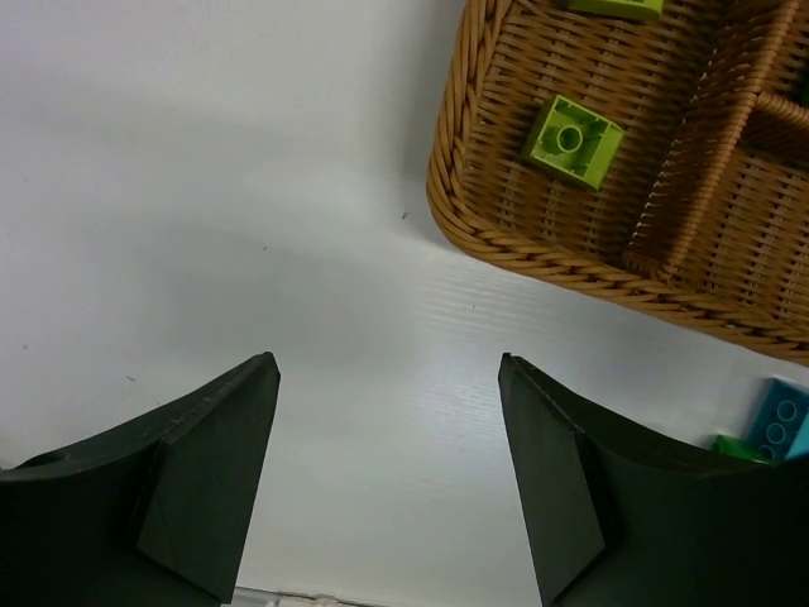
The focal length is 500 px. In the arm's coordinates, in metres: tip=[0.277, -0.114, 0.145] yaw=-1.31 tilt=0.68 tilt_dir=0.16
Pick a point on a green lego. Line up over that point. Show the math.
Green lego: at (574, 142)
Where the gripper would land: (376, 290)
Error right in the picture ≈ 0.100 m
Error up in the picture ≈ 0.079 m
Picture right, in the arm's axes = (cos(yaw), sin(yaw)) = (cos(-1.31), sin(-1.31)) = (0.258, -0.966)
Picture up, in the arm's axes = (-sin(yaw), cos(yaw)) = (0.966, 0.258)
Move = error right · picture right + error up · picture up = 0.100 · (0.258, -0.966) + 0.079 · (0.966, 0.258) = (0.102, -0.076) m
Target = tip + move = (0.277, -0.114) + (0.102, -0.076) = (0.379, -0.190) m
Distance to move = √(0.102² + (-0.076)²) = 0.127 m
Lined up before moving (within 0.02 m)? 0.127 ≥ 0.02, so no
